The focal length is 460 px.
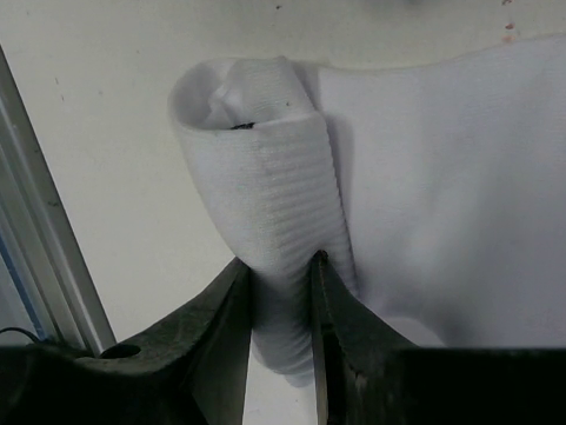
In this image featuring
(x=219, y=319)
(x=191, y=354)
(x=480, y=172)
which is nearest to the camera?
(x=191, y=354)

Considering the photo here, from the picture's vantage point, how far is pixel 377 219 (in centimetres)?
13.8

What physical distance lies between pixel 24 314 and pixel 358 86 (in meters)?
0.287

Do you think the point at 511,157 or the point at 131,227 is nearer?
the point at 511,157

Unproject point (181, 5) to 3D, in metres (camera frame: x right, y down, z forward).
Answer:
(-0.033, -0.068, 0.152)

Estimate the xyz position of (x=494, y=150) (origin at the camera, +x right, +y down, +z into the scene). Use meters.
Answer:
(0.053, -0.016, 0.113)

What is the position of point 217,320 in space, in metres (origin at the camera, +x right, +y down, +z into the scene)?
(-0.013, 0.022, 0.093)

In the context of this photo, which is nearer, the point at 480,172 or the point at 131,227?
the point at 480,172

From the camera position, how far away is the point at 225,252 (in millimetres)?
188

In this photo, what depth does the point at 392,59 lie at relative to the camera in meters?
0.122

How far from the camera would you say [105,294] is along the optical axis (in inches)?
10.03

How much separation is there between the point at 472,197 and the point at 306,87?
0.184ft

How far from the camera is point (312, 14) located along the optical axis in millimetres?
129

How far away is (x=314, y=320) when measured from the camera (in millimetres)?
125

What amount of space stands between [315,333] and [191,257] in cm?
9.4

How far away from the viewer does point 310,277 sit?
135 millimetres

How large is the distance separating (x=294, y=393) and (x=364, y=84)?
136 millimetres

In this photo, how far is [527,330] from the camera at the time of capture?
127 mm

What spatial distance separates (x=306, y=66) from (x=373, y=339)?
0.085 m

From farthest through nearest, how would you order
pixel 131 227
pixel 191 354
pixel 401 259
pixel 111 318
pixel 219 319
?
pixel 111 318
pixel 131 227
pixel 401 259
pixel 219 319
pixel 191 354

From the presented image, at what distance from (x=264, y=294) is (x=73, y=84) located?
0.133 meters

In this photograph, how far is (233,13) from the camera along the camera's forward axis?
0.468 ft

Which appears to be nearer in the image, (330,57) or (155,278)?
(330,57)
